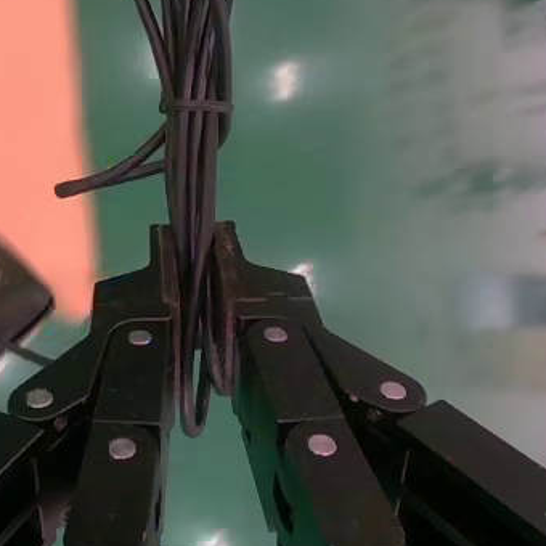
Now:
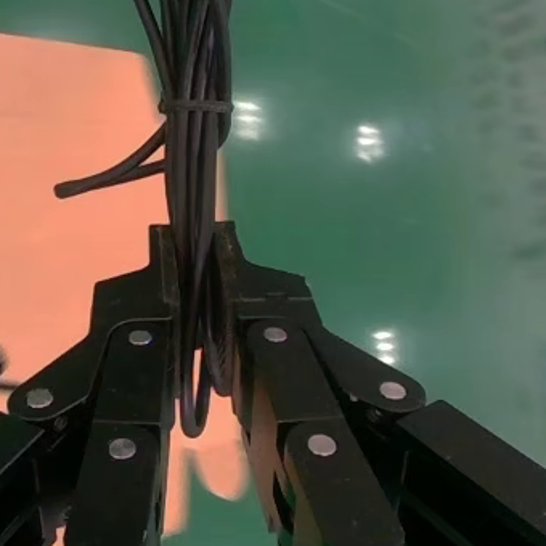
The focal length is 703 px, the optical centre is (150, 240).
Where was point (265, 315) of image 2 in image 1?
on the gripper
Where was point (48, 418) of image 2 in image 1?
on the gripper
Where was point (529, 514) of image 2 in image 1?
on the gripper
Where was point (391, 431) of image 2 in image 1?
on the gripper
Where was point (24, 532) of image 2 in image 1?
on the gripper
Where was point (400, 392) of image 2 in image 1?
on the gripper
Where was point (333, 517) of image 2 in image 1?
on the gripper
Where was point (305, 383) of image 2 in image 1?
on the gripper
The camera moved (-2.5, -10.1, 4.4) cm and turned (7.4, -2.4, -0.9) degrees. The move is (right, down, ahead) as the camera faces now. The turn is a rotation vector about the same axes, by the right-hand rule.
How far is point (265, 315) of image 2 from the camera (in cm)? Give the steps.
In image 1: it moves with the camera, so can't triangulate
Depth ≈ 12.2 cm
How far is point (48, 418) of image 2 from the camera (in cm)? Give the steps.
In image 1: it moves with the camera, so can't triangulate
Depth ≈ 9.8 cm
